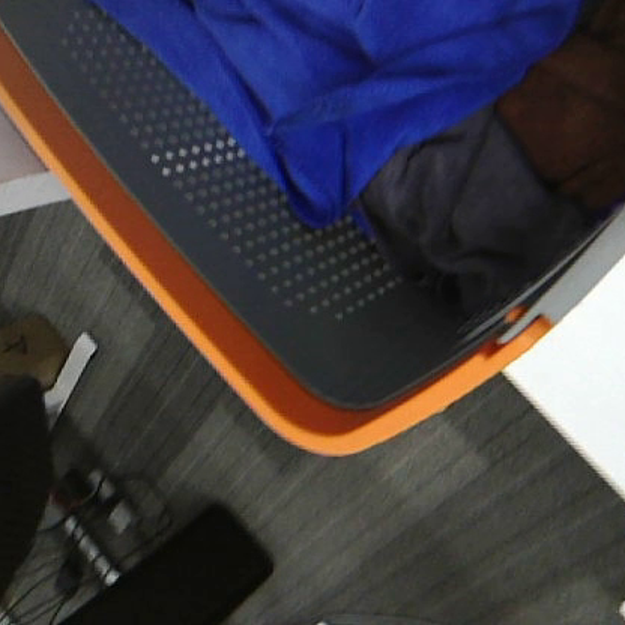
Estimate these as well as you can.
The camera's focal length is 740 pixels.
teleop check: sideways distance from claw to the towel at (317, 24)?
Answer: Just about 0.01 m left.
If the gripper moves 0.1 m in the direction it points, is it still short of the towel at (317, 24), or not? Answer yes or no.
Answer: yes
